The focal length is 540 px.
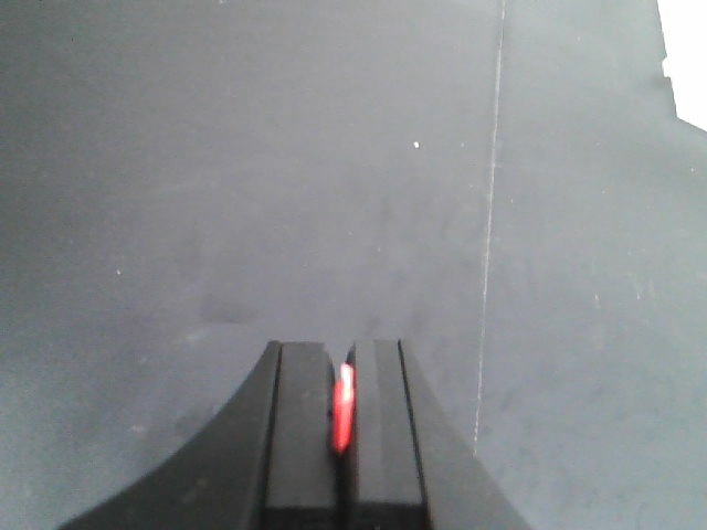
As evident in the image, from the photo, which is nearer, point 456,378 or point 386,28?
point 456,378

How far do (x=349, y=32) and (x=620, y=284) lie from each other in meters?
0.218

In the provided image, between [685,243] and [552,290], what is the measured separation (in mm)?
121

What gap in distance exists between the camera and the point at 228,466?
71 mm

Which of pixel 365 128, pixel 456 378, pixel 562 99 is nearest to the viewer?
pixel 456 378

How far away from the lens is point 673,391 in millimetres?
289

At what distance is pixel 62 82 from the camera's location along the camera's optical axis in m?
0.253

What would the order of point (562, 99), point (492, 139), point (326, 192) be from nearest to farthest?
point (326, 192)
point (492, 139)
point (562, 99)

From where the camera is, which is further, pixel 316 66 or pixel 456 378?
pixel 316 66

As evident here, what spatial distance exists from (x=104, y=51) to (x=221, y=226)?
109mm

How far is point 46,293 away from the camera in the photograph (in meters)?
0.208

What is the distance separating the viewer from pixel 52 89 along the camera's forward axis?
24.9 cm

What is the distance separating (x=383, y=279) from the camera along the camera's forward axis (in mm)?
262

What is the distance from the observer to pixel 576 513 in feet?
0.783

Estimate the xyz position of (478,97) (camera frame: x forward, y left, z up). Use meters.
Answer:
(0.349, -0.087, 0.092)

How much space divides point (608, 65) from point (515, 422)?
29.9 cm

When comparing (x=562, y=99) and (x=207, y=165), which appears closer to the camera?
(x=207, y=165)

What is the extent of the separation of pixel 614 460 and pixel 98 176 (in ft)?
0.880

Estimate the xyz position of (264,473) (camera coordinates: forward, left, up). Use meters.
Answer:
(0.074, 0.010, -0.031)

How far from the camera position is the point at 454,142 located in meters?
0.322

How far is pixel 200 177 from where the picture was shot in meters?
0.254

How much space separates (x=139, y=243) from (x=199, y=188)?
39 millimetres

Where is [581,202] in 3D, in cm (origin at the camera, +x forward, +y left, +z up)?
(33.4, -14.6, 2.4)
